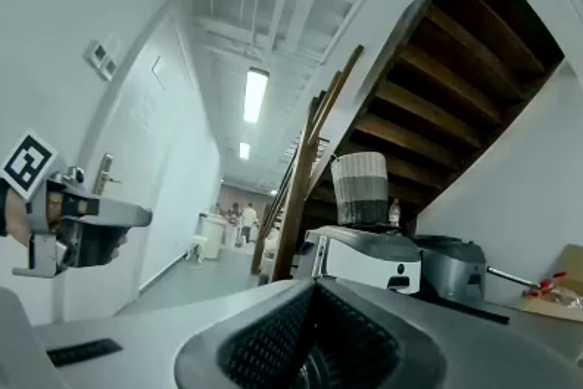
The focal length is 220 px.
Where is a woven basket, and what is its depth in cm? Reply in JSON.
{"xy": [359, 187], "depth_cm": 127.7}
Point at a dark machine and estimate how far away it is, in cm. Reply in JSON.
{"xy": [454, 263], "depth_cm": 125.5}
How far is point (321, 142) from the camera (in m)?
2.108
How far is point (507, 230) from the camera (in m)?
1.394
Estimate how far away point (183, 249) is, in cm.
297.9
